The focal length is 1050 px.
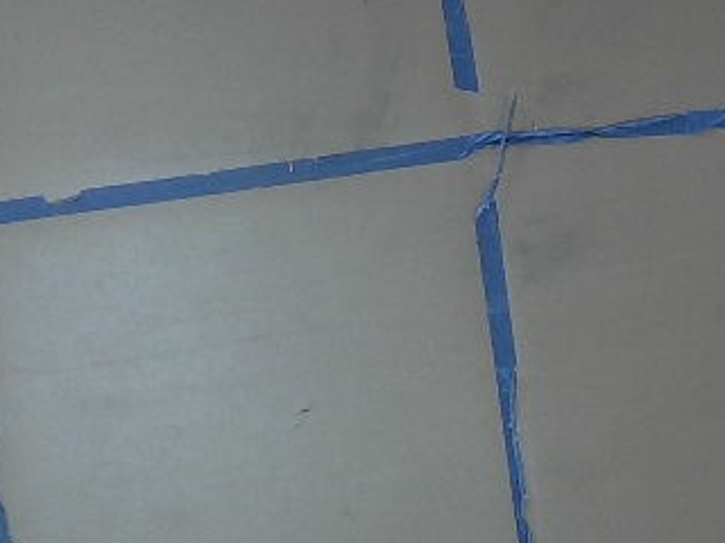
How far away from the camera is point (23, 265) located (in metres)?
0.49

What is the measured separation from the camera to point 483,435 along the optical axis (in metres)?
0.49

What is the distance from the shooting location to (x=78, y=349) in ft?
1.64

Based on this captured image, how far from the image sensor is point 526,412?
1.582 ft

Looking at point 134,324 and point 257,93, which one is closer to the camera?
point 257,93

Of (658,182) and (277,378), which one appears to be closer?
(658,182)

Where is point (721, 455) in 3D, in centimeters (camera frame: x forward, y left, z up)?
(47.6, -16.5, -8.5)

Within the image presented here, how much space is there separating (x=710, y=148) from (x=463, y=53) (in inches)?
4.52

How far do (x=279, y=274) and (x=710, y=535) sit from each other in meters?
0.23

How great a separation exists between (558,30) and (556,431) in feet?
0.60

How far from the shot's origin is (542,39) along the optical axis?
0.44 meters

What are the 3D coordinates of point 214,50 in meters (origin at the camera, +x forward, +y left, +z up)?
(0.456, 0.064, 0.095)

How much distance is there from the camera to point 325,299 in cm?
47.9

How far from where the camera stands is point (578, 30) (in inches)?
17.12

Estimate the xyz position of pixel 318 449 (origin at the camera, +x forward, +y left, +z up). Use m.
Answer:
(0.499, 0.020, -0.082)

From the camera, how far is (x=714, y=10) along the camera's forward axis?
1.396ft

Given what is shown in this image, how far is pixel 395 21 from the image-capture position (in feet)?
1.46

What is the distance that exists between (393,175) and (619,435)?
15.8 cm

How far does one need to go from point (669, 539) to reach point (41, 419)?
296 mm

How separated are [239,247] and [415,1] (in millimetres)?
134
